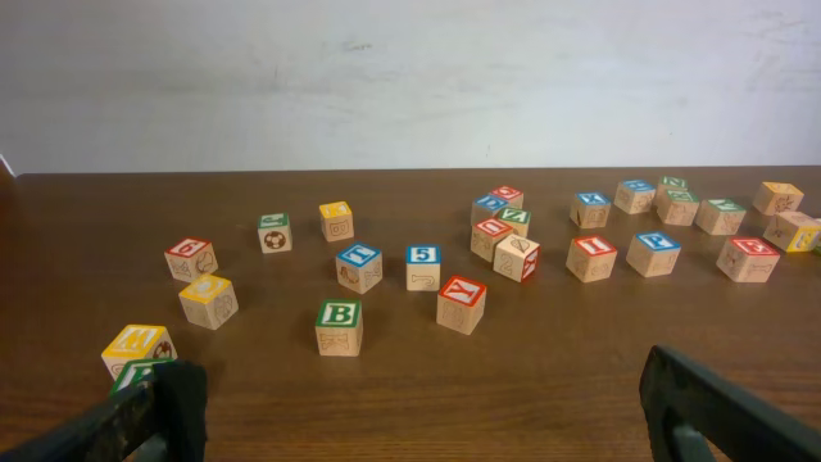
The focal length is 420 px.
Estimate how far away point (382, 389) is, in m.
0.289
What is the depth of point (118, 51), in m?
0.529
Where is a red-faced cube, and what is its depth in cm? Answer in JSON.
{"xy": [748, 257], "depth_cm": 37.4}
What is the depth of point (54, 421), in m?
0.267
